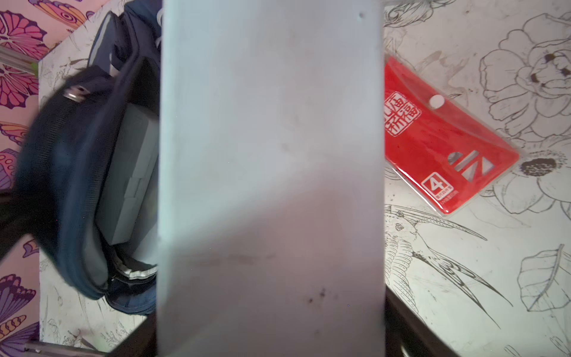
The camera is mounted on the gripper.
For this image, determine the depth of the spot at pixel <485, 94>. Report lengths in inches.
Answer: 7.8 inches.
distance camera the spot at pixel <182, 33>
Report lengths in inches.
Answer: 2.4 inches.
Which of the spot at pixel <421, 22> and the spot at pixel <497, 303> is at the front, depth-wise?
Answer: The spot at pixel <497, 303>.
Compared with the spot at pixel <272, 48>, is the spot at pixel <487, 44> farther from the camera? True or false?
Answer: True.
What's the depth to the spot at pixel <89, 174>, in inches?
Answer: 6.9 inches.
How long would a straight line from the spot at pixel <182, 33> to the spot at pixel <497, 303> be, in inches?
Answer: 11.8 inches.
